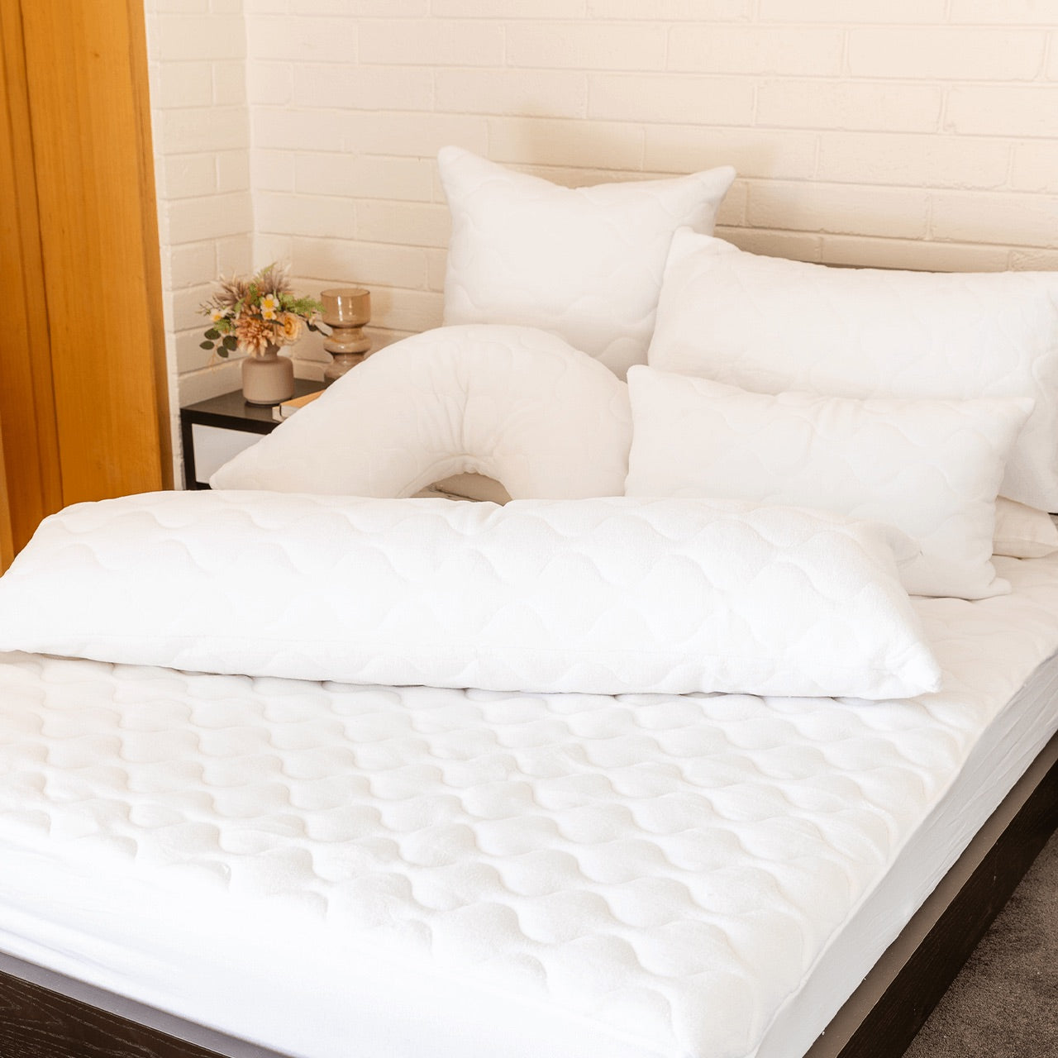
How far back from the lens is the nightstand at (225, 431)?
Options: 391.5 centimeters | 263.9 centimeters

391.5 centimeters

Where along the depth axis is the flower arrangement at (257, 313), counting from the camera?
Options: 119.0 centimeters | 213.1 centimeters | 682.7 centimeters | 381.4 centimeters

381.4 centimeters

